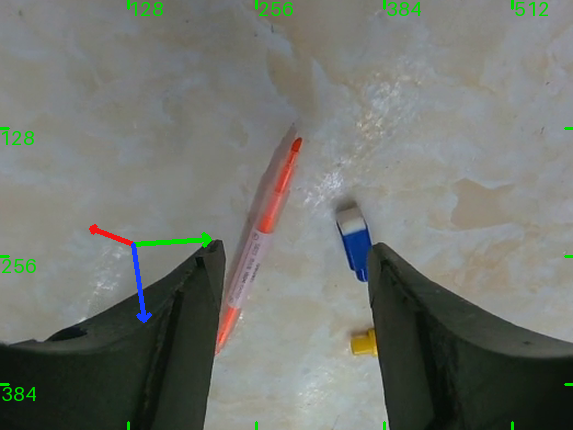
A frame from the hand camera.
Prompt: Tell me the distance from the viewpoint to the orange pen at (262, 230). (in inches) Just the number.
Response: 7.9

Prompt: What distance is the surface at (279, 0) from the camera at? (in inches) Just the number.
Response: 5.8

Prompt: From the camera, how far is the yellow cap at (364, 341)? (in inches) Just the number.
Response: 9.7

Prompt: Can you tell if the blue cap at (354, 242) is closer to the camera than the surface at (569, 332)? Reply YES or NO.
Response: YES

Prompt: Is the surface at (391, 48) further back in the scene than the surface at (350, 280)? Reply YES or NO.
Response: NO

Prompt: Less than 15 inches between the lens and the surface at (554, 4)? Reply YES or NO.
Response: YES

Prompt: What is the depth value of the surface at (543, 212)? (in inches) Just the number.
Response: 8.5

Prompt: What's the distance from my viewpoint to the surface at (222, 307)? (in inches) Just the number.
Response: 9.0

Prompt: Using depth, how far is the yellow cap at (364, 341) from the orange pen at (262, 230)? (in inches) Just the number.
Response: 3.8

